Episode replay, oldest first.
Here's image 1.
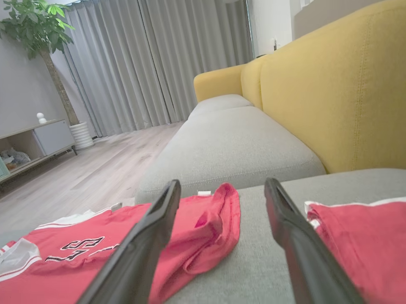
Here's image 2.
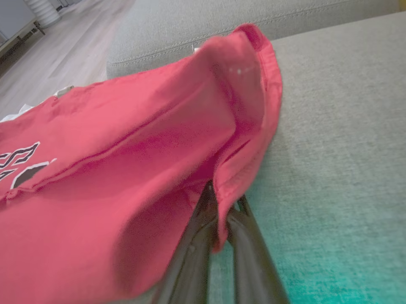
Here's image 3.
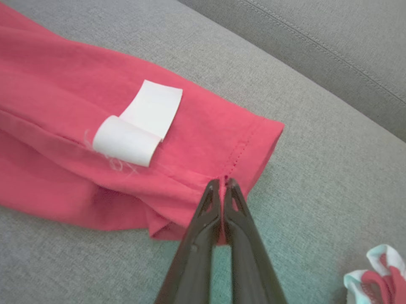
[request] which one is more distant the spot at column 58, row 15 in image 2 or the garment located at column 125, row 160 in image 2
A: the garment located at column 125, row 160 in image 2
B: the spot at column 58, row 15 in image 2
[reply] B
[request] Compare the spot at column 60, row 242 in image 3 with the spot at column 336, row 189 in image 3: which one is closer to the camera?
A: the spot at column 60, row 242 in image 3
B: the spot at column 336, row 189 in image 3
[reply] A
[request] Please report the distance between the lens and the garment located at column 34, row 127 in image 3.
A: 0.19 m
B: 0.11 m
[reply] B
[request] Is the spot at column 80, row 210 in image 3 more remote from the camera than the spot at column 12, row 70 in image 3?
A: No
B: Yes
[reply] A
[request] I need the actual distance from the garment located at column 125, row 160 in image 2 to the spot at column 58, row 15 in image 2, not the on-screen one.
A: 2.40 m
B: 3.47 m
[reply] B
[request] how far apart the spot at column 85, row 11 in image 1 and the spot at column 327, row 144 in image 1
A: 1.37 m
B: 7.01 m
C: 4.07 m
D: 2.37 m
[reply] C
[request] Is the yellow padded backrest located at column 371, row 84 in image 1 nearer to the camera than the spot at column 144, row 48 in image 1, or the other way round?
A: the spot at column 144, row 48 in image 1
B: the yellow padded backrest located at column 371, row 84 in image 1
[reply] B
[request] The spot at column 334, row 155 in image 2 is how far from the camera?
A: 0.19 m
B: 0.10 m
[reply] B
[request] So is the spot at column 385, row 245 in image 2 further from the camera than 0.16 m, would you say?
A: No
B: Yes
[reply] A
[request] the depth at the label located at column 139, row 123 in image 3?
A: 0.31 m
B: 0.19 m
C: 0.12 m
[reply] C
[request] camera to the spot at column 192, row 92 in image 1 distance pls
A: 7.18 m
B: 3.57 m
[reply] B
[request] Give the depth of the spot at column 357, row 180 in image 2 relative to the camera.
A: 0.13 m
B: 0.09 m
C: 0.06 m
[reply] B
